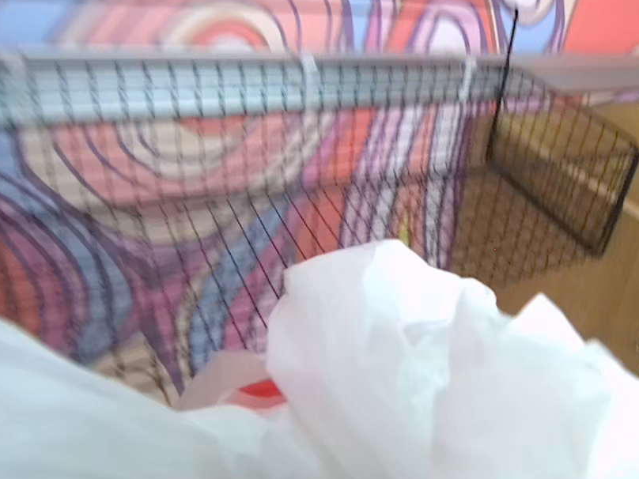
> distance from point (51, 205) to point (467, 118)?
a. 56.7 cm b. 98.2 cm c. 32.7 cm d. 18.9 cm
c. 32.7 cm
> How far does the camera sit from point (347, 12)?
a. 24.8 cm b. 69.8 cm c. 41.6 cm d. 117.2 cm
c. 41.6 cm
> Pick the nearer of point (467, 118) and point (51, 205).
a. point (467, 118) b. point (51, 205)
b. point (51, 205)
> Can you tell how far point (501, 118) is from the camera?
a. 44.2 cm b. 20.4 cm
a. 44.2 cm
> What's the range from the camera to point (120, 196)?
a. 26.2 cm b. 16.1 cm c. 42.6 cm
c. 42.6 cm
